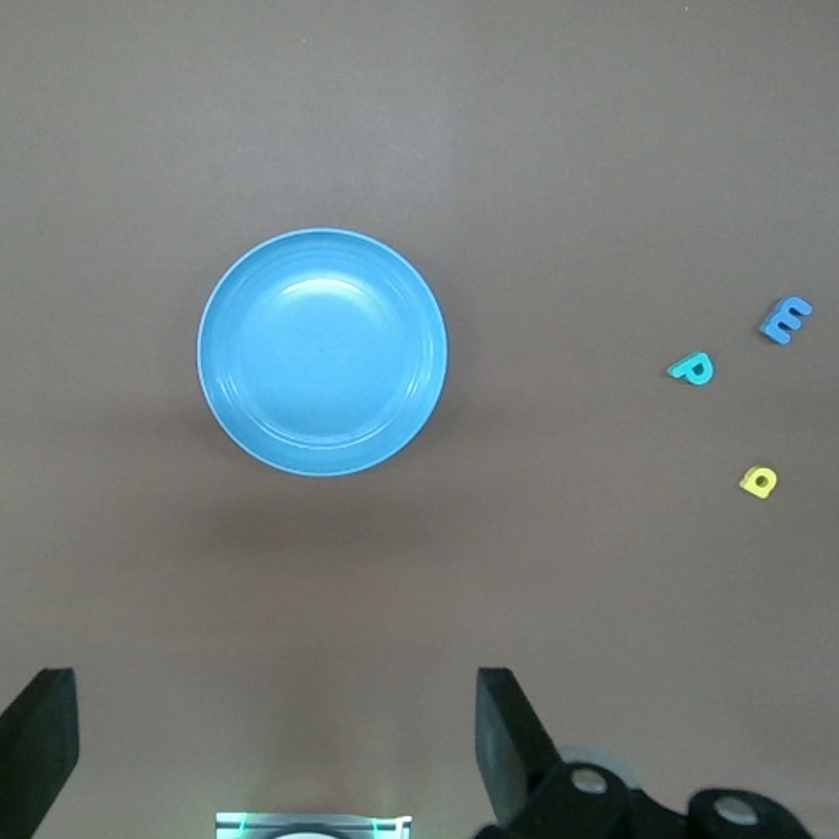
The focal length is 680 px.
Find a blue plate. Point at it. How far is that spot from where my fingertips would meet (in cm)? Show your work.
Where the fingertips would meet: at (279, 683), depth: about 16.4 cm
Blue plate: at (322, 327), depth: about 55.1 cm
Forward = object depth - fingertip depth = 55.1 - 16.4 = 38.7 cm
Right of the fingertips: about 1.1 cm
Down from the fingertips: about -14.3 cm
Distance = sqrt(forward^2 + right^2 + down^2) = sqrt(38.7^2 + 1.1^2 + (-14.3)^2) = 41.3 cm
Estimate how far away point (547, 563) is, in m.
0.606
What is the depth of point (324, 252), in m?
0.533
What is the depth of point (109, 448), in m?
0.578
